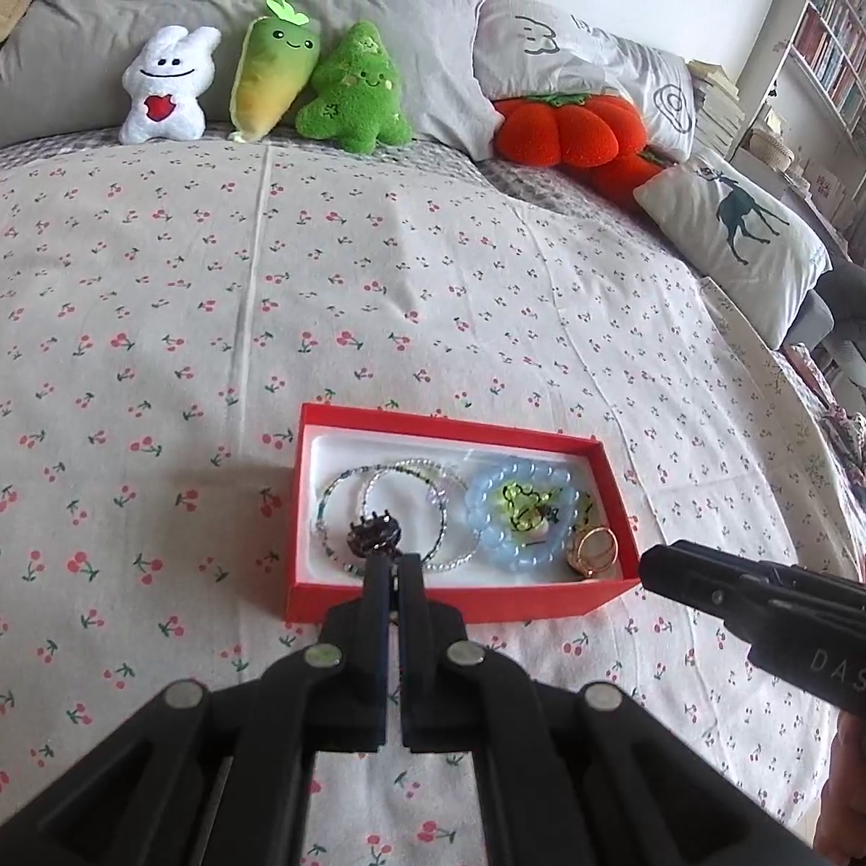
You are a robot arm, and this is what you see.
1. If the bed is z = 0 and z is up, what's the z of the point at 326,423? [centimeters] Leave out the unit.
3.3
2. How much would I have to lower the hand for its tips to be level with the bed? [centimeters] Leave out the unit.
8.5
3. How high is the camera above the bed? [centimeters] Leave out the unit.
20.9
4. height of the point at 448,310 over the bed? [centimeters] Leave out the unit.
0.0
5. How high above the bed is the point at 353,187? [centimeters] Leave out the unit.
3.3
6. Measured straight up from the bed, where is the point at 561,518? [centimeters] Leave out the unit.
3.6
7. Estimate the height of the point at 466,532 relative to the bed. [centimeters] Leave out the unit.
2.7
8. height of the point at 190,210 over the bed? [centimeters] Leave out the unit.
1.8
